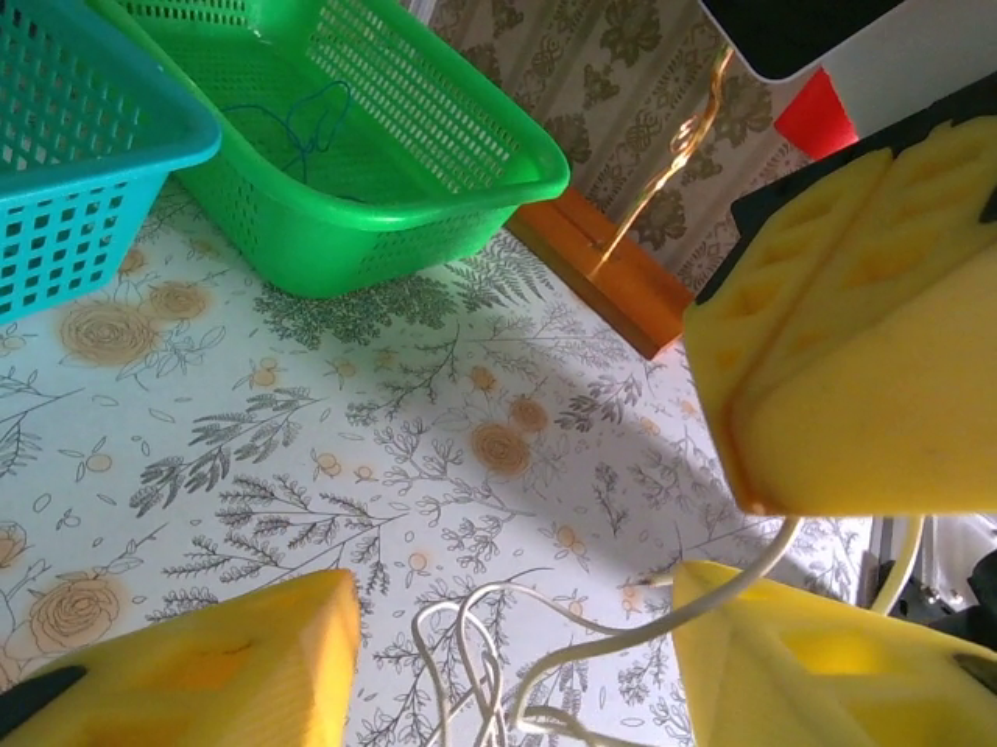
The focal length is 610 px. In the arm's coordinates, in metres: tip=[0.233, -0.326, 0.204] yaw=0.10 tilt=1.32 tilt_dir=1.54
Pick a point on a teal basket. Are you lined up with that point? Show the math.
Teal basket: pixel (98, 123)
Going straight down, the gripper lands: below the image
Offset right in the image ≈ -0.176 m
Offset up in the image ≈ 0.259 m
Image right, in the arm's axes = (cos(yaw), sin(yaw)) = (cos(0.10), sin(0.10)) = (0.995, 0.100)
Image up, in the arm's axes = (-sin(yaw), cos(yaw)) = (-0.100, 0.995)
Move = offset right * image right + offset up * image up = -0.176 * (0.995, 0.100) + 0.259 * (-0.100, 0.995) = (-0.201, 0.240) m
Goal = tip + move = (0.233, -0.326) + (-0.201, 0.240) = (0.032, -0.086) m
Distance to move = sqrt((-0.201)^2 + 0.240^2) = 0.313 m
Lined up (within 0.02 m)? 0.313 >= 0.02, so no
